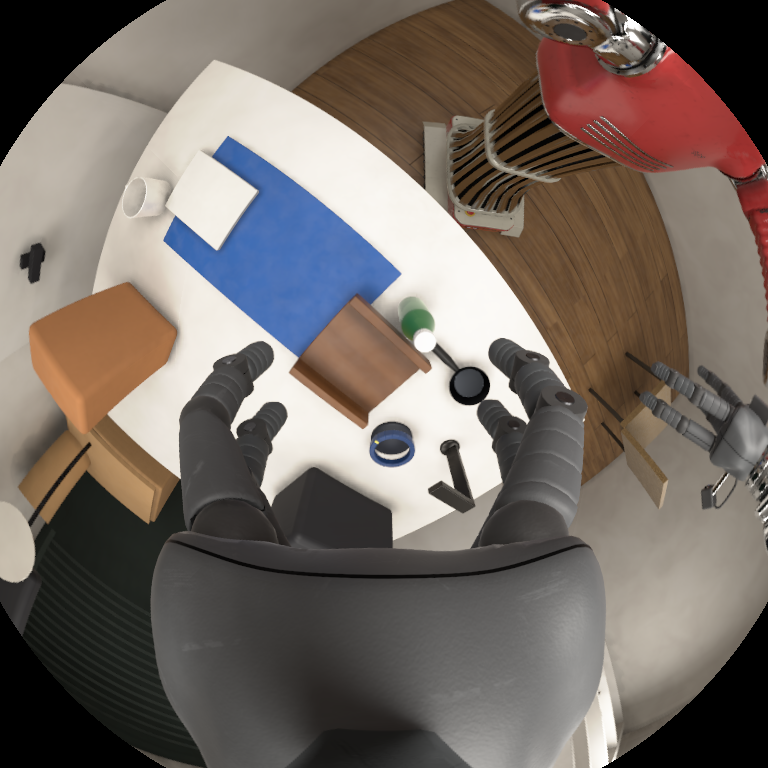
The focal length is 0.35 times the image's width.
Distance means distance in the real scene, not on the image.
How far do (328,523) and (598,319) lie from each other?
1.89m

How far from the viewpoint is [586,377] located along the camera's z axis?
154.0 centimetres

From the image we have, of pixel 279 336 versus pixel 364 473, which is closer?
pixel 279 336

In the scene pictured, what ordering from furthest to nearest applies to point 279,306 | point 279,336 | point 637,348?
point 637,348 → point 279,336 → point 279,306

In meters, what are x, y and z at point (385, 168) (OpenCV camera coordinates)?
(0.003, -0.422, 0.402)

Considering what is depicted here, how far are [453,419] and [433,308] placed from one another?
1.010ft

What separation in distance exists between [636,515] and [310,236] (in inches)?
123.90

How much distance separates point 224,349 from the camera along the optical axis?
23.28 inches

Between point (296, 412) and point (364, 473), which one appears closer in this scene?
point (296, 412)

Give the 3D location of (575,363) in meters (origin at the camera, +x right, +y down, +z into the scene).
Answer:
(1.306, -0.140, 1.487)

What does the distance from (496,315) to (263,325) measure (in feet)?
1.75

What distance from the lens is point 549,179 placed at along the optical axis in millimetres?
521

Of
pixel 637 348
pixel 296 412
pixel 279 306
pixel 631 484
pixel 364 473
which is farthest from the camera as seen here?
pixel 631 484

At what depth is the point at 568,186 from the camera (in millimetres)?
937

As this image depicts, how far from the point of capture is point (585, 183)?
90.5 centimetres

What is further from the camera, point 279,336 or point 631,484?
point 631,484

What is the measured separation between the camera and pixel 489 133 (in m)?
0.47

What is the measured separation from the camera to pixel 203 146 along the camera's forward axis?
0.33 m

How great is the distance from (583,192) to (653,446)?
2525mm

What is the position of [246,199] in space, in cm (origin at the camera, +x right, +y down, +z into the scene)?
(-28.2, -37.8, 40.2)

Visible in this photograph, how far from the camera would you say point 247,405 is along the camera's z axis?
0.68 meters

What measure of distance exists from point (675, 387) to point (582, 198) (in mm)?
1587

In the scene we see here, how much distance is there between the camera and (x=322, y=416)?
0.69 metres
